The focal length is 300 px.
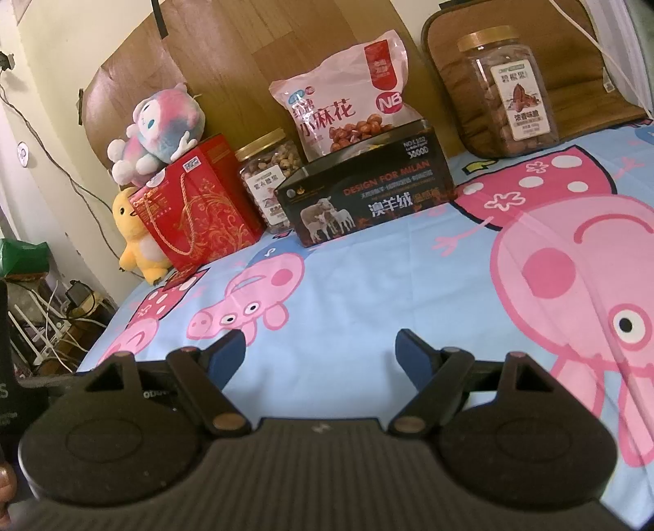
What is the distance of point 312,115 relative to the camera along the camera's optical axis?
17.32 inches

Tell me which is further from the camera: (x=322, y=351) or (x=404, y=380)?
(x=322, y=351)

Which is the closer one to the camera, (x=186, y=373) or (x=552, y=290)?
(x=186, y=373)

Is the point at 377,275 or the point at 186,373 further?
the point at 377,275

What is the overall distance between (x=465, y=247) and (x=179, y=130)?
46.8 cm

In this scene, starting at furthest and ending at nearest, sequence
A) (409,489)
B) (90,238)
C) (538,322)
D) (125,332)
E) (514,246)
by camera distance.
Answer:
(90,238), (125,332), (514,246), (538,322), (409,489)

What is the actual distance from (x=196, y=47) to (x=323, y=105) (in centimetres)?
29.8

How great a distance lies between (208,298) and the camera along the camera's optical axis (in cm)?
40.1

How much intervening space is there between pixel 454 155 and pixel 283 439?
51.9cm

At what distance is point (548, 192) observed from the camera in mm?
228

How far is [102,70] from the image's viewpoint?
47.7cm

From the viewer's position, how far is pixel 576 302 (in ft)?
0.44

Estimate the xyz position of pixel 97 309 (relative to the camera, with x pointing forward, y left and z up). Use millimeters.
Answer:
(656, 592, -127)

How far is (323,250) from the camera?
13.98 inches

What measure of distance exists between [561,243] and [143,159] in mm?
607

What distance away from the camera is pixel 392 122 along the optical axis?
15.83 inches

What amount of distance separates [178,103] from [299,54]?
0.23 meters

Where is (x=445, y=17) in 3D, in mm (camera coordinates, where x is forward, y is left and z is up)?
(343, -207, 397)

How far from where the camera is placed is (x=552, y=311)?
0.14 meters

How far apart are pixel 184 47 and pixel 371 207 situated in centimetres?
49.6

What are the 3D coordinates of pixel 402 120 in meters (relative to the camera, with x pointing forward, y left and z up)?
(0.401, -0.123, 0.207)

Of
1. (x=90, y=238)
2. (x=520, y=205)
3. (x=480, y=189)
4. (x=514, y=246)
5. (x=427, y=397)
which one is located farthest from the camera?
(x=90, y=238)

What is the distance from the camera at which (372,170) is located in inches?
12.40
